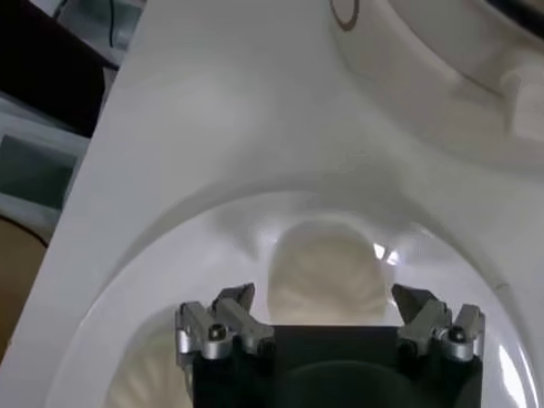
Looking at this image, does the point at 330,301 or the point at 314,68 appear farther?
the point at 314,68

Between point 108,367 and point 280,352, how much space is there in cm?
15.7

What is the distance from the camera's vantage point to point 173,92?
0.295 meters

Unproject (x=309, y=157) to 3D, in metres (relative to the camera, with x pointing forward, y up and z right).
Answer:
(0.281, 0.036, 0.030)

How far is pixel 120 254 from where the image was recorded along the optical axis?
0.901 ft

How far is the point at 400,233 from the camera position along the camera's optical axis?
24.5 cm

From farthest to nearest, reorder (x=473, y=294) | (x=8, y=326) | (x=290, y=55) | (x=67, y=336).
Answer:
(x=8, y=326)
(x=290, y=55)
(x=67, y=336)
(x=473, y=294)

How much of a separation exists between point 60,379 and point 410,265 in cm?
24.1

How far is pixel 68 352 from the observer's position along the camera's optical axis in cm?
24.4

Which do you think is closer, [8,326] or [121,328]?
[121,328]

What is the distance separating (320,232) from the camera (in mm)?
253

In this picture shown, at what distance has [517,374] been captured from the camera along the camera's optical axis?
0.772 feet

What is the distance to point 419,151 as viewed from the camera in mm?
279

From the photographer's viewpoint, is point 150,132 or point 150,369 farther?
point 150,132

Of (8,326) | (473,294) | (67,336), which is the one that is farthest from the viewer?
(8,326)

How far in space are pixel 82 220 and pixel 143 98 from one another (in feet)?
0.339

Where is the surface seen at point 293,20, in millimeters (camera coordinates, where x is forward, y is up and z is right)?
(302, 153, 18)

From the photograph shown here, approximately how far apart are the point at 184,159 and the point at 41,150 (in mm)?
686

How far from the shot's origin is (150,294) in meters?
0.253

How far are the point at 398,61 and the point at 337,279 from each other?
0.154 m

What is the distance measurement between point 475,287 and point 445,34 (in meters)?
0.165

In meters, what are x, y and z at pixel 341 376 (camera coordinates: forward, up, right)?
(0.129, -0.063, 0.025)

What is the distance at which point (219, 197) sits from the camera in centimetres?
27.8
